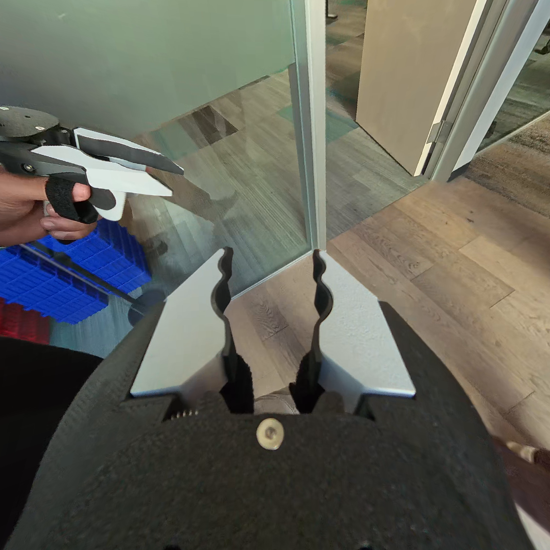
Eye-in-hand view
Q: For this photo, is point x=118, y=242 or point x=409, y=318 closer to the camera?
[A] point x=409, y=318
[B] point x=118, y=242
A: [A]
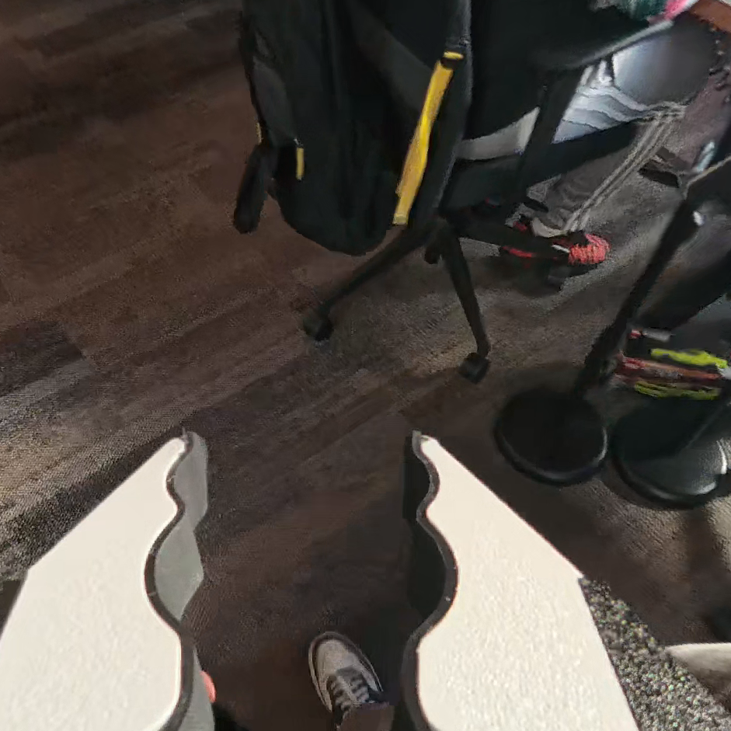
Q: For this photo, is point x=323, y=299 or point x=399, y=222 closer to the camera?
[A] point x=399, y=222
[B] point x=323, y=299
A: [A]
